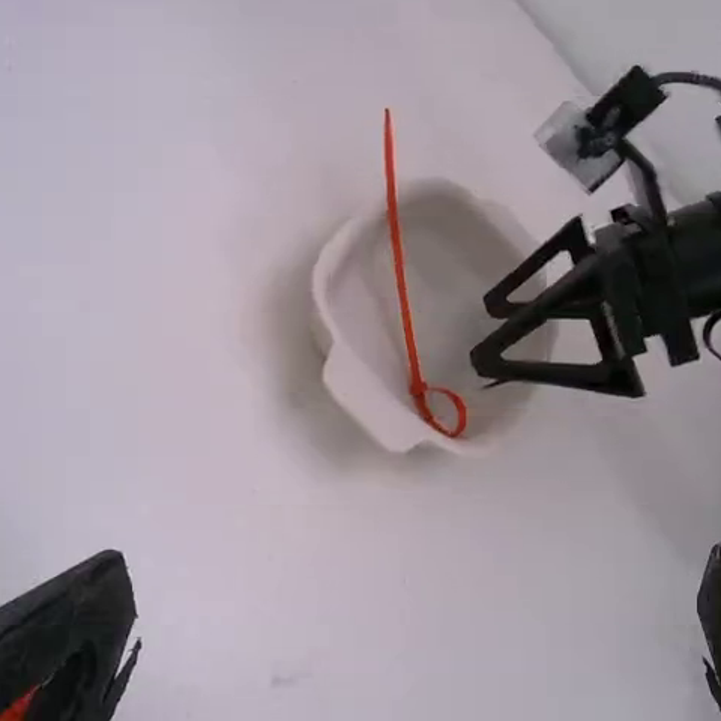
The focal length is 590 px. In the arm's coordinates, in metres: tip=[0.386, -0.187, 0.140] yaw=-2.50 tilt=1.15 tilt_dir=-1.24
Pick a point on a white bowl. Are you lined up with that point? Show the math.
White bowl: at (335, 353)
Spot straight below the gripper: (155, 680)
Gap right in the picture ≈ 0.040 m
Gap up in the picture ≈ 0.137 m
Picture right, in the arm's axes = (cos(yaw), sin(yaw)) = (cos(-2.50), sin(-2.50)) = (-0.801, -0.598)
Picture up, in the arm's axes = (-sin(yaw), cos(yaw)) = (0.598, -0.801)
Move = gap right × picture right + gap up × picture up = 0.040 × (-0.801, -0.598) + 0.137 × (0.598, -0.801) = (0.050, -0.134) m
Goal = tip + move = (0.386, -0.187) + (0.050, -0.134) = (0.436, -0.321) m
Length of the move = √(0.050² + (-0.134)²) = 0.143 m
Lined up (within 0.02 m)? 0.143 ≥ 0.02, so no
